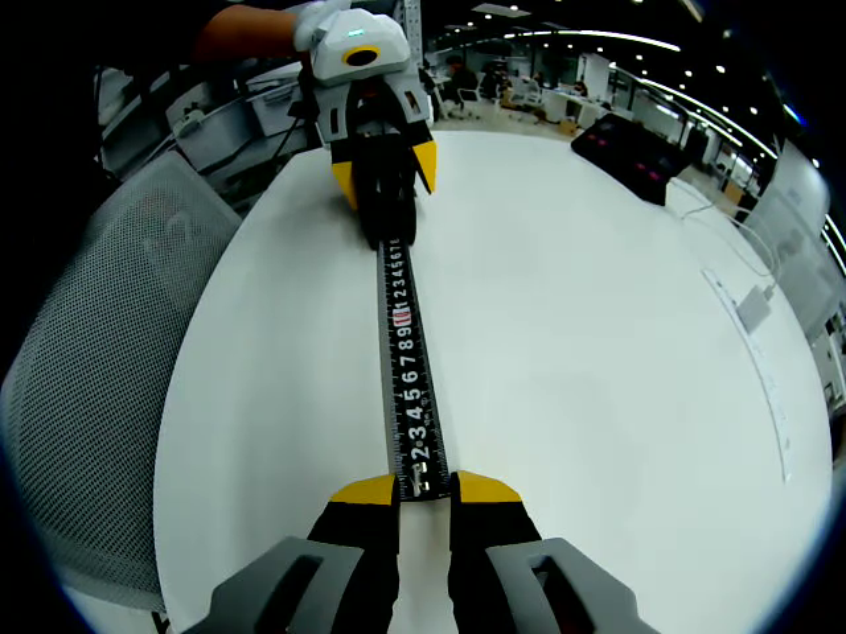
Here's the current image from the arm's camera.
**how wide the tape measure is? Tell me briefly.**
Edge to edge, the tape measure spans 2.6 centimeters.

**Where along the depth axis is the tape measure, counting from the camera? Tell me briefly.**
The tape measure sits 12.6 centimeters from the camera.

